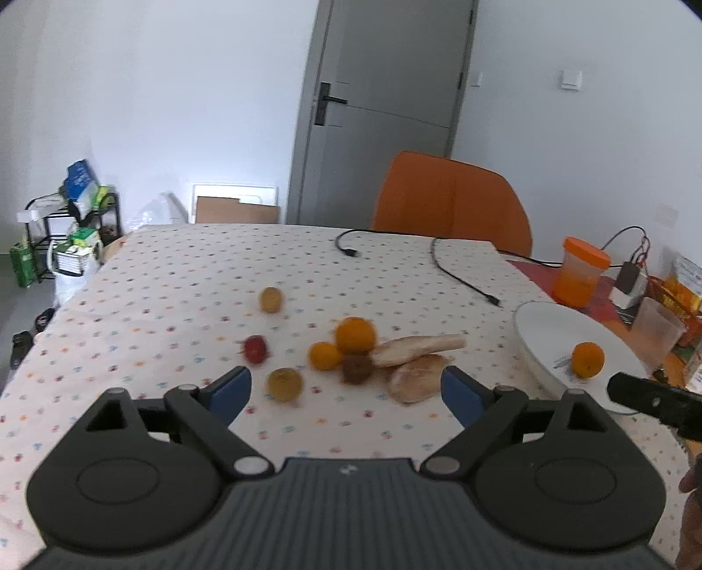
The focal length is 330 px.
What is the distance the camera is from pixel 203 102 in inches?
51.65

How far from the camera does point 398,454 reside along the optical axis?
8.02 inches

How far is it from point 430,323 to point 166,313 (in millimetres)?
281

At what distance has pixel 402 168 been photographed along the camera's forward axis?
740mm

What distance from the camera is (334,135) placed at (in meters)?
1.53

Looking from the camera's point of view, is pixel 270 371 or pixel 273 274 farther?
pixel 273 274

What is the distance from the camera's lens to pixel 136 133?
4.222 ft

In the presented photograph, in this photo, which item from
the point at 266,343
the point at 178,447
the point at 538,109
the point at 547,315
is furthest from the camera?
the point at 538,109

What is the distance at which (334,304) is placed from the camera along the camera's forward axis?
0.36 metres

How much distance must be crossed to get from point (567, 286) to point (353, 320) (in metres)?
0.44

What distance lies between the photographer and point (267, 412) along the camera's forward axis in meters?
0.22

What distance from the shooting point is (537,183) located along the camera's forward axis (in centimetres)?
106.9

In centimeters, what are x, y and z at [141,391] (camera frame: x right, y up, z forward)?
(-15.9, -7.6, 20.7)

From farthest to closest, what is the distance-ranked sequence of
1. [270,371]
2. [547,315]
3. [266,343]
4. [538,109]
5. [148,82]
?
[148,82] > [538,109] > [547,315] > [266,343] > [270,371]

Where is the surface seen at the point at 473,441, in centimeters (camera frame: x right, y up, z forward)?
(2.9, -3.5, 6.7)

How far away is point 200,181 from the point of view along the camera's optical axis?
1511mm

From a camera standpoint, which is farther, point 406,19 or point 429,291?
point 406,19

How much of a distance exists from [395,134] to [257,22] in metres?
0.96

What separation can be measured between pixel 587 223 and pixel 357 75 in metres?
1.26

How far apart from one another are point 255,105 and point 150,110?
0.57 m

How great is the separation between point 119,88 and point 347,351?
1847mm

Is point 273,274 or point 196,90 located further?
point 196,90

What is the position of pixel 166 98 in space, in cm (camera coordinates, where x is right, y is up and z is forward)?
(-92.3, 98.5, 124.3)
